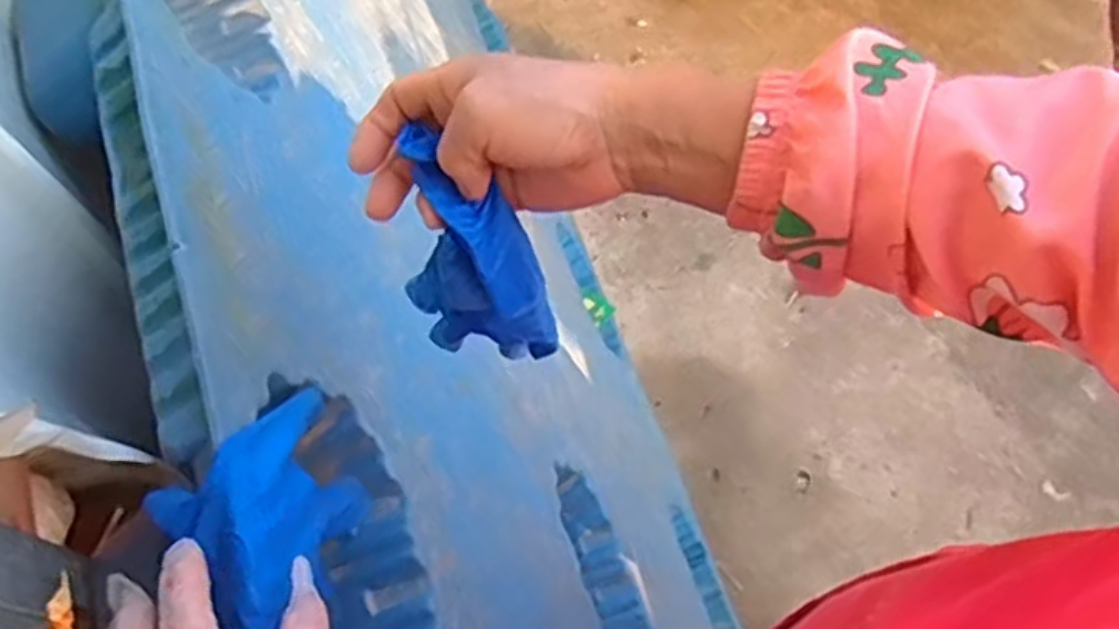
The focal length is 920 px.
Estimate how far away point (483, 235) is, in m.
0.428
